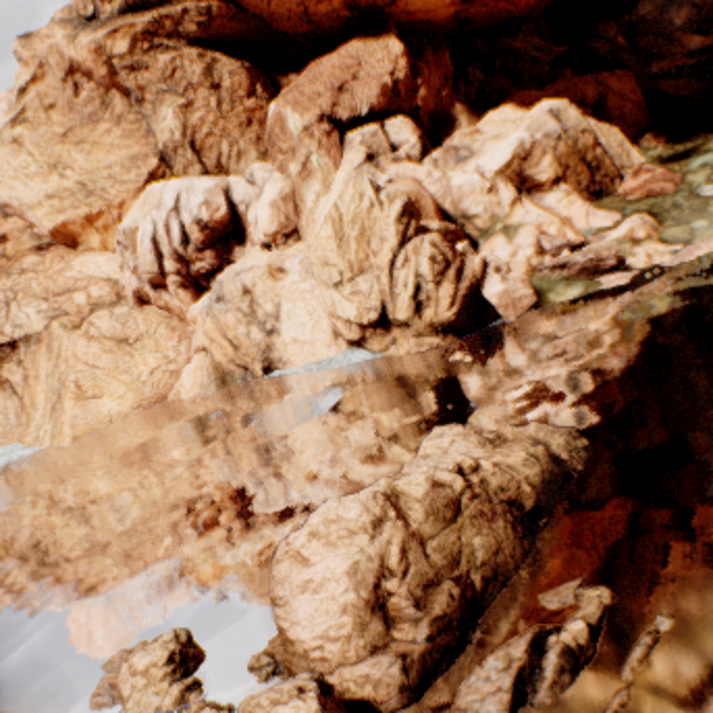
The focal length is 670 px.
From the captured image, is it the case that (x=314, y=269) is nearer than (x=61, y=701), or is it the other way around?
(x=61, y=701)

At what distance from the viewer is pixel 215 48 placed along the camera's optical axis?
46.6 m

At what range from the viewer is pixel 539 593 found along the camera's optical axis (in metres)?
11.5

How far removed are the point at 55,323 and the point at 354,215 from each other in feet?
94.9

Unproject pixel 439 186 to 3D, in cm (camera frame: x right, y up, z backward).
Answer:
(424, 905, -3849)

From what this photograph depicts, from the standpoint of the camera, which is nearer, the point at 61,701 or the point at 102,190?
the point at 61,701

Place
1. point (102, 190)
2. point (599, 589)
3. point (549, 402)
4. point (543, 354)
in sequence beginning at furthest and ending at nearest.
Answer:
point (102, 190) > point (543, 354) > point (549, 402) > point (599, 589)

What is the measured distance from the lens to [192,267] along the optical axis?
46709mm

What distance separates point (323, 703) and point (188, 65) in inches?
1802

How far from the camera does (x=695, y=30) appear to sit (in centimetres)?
5901

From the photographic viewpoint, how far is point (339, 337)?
117 ft

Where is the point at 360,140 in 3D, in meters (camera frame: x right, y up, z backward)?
(-0.06, 11.96, -39.59)

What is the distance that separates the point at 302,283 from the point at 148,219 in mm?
14535

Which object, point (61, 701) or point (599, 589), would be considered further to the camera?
point (61, 701)

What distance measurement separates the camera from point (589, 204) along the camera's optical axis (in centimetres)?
3706

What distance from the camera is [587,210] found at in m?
36.5

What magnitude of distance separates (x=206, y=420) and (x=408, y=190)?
15.9m

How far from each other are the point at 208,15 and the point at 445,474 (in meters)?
42.0

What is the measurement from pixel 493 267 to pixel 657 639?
22.8m

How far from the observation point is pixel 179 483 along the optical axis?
2482 centimetres

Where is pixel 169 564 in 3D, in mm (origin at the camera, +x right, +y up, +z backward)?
(-5301, -5874, -17709)

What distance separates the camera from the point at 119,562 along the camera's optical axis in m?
19.1

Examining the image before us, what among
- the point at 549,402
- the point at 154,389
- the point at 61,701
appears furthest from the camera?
the point at 154,389
